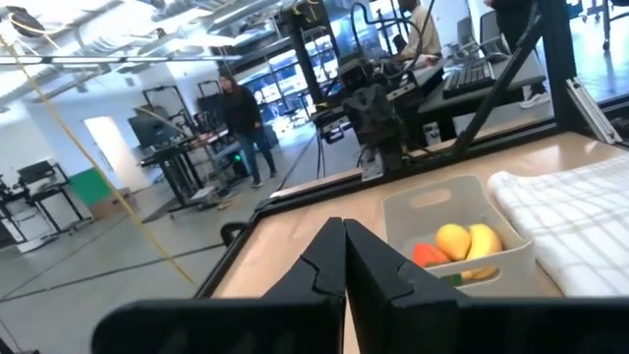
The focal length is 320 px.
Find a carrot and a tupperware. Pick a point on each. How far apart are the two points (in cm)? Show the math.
Carrot: pixel (428, 255), depth ≈ 39.5 cm
Tupperware: pixel (511, 258), depth ≈ 28.3 cm
Offset in the image plane ≈ 4.2 cm
Depth offset = 39.5 - 28.3 = 11.2 cm
Straight-line distance = √(offset in the image plane² + depth offset²) = √(4.2² + 11.2²) = 12.0 cm
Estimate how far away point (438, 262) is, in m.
0.383
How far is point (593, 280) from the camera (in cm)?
29.1
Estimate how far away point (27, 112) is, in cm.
492.6
